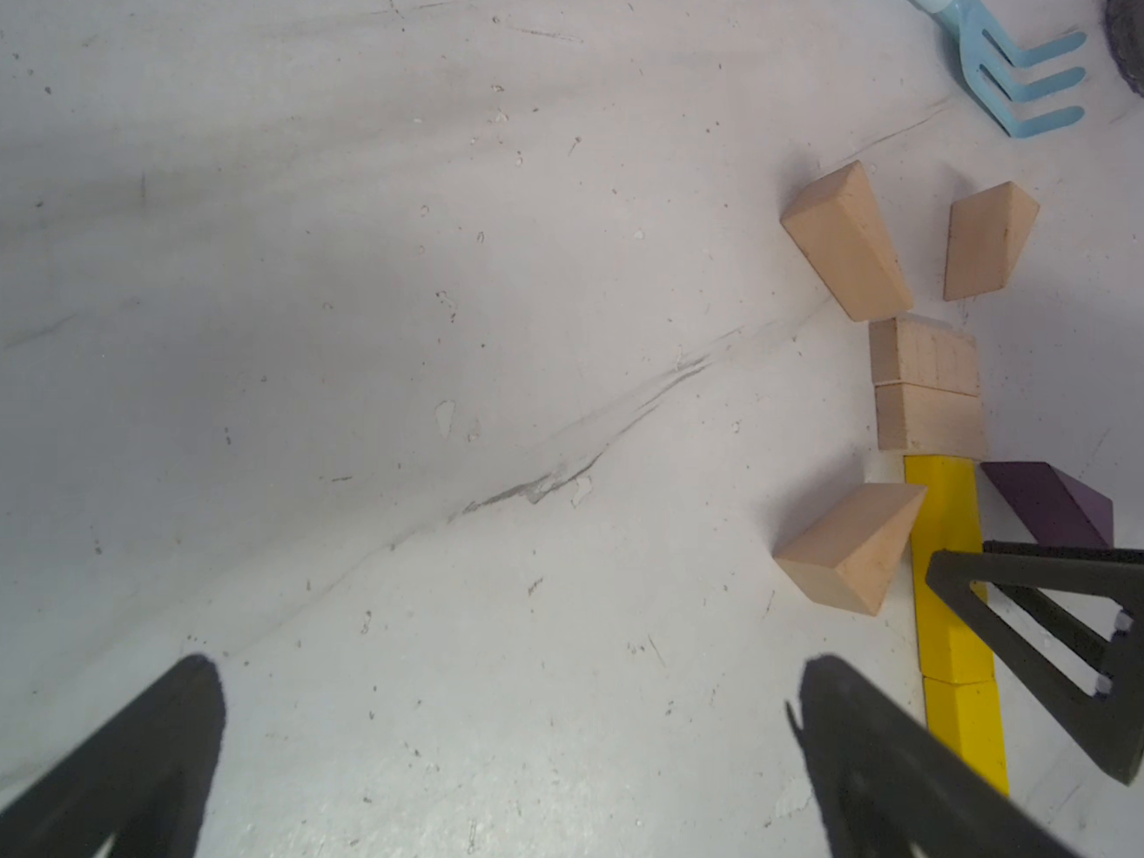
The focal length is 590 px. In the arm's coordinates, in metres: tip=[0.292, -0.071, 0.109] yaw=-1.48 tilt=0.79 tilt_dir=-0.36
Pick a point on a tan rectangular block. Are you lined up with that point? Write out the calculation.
Tan rectangular block: pixel (928, 421)
Where the gripper would land if lowered vertically: (393, 603)
Offset right in the picture ~ 0.243 m
Offset up in the picture ~ 0.060 m
Picture right, in the arm's axes = (cos(yaw), sin(yaw)) = (cos(-1.48), sin(-1.48)) = (0.091, -0.996)
Picture up, in the arm's axes = (-sin(yaw), cos(yaw)) = (0.996, 0.091)
Move = offset right * picture right + offset up * picture up = 0.243 * (0.091, -0.996) + 0.060 * (0.996, 0.091) = (0.082, -0.237) m
Target = tip + move = (0.292, -0.071) + (0.082, -0.237) = (0.374, -0.308) m
Length of the move = sqrt(0.082**2 + (-0.237)**2) = 0.251 m
Lined up (within 0.02 m)? 0.251 >= 0.02, so no
